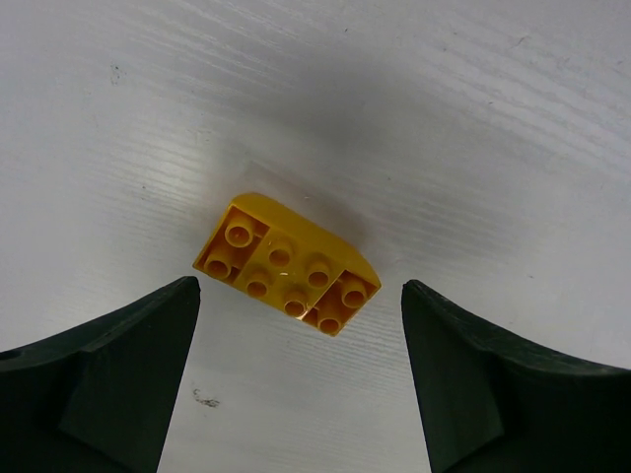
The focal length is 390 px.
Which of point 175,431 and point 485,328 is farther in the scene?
point 175,431

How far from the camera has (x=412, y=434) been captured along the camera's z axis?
21.8 centimetres

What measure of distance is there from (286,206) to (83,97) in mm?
78

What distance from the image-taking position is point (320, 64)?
0.123 meters

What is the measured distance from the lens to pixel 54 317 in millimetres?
175

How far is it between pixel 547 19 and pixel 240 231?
118mm

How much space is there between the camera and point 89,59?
0.399ft

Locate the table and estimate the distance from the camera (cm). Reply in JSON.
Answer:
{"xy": [444, 118], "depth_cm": 13.1}

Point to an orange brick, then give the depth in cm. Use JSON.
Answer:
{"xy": [286, 264], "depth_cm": 13.5}

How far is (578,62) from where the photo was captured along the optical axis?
122mm

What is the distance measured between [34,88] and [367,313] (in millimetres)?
151

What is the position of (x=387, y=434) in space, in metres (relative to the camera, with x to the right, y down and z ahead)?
(0.043, 0.109, 0.218)

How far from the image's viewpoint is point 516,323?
0.177m

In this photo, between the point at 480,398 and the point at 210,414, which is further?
the point at 210,414

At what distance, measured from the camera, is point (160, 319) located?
0.374ft

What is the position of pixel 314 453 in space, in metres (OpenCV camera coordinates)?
(0.001, 0.125, 0.227)

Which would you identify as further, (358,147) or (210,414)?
(210,414)

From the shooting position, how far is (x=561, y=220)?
5.92 inches

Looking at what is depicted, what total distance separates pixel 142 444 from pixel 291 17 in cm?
13.0
